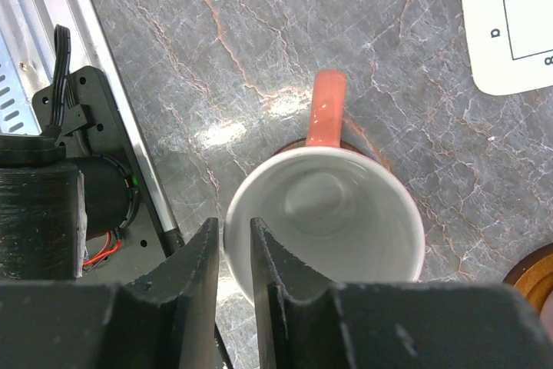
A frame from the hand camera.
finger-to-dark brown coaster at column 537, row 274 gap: 19.9 cm
